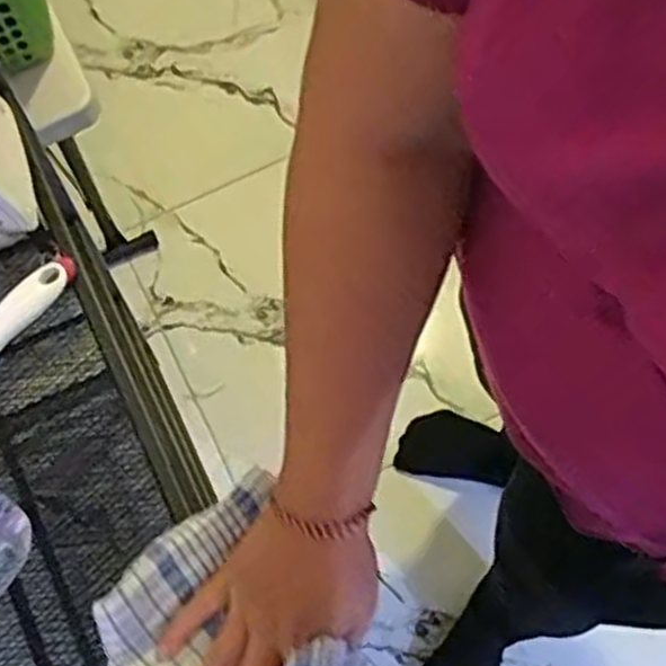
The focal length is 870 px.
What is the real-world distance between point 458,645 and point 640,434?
2.728ft

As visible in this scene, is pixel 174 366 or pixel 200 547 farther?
pixel 174 366

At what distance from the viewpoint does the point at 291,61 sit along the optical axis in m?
1.405

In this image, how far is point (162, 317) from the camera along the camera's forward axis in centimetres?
127.1

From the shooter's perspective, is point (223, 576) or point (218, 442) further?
point (218, 442)

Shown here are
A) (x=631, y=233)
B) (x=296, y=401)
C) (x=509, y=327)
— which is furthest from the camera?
(x=296, y=401)

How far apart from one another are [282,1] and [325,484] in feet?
3.814

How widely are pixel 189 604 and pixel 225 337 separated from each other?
0.799m

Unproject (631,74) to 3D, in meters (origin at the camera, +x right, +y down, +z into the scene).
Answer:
(0.077, -0.067, 0.245)

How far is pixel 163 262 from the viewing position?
129.6 cm

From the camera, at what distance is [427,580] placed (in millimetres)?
1152

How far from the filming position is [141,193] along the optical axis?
4.347ft

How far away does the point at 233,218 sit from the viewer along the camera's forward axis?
1326 mm

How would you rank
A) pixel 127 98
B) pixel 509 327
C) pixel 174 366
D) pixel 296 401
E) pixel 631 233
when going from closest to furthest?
1. pixel 631 233
2. pixel 509 327
3. pixel 296 401
4. pixel 174 366
5. pixel 127 98

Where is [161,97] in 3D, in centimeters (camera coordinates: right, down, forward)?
(-27.1, -36.8, 139.2)

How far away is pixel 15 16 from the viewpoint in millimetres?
857

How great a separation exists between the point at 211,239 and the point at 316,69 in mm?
939

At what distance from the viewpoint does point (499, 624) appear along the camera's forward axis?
112.6 centimetres

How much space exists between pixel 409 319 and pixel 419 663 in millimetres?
803

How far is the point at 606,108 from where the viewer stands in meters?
0.254

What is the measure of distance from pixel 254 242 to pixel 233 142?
16.7 centimetres

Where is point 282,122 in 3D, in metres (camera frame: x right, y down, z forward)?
(-0.080, -0.319, 1.368)

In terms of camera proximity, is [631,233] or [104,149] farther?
[104,149]
